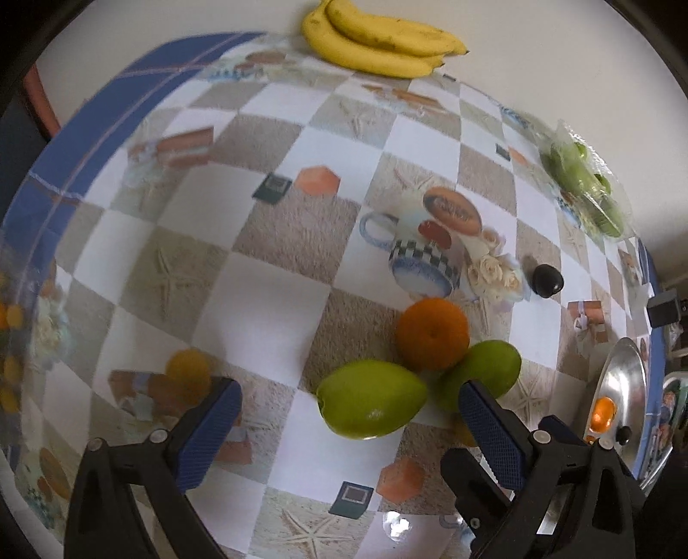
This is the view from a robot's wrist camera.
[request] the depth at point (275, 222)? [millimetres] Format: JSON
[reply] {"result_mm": 156}
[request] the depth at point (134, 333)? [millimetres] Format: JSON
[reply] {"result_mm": 123}
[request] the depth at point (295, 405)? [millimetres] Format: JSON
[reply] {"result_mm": 133}
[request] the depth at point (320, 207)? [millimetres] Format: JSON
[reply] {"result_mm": 163}
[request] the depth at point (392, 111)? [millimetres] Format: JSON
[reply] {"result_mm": 203}
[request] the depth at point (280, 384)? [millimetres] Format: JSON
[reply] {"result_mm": 134}
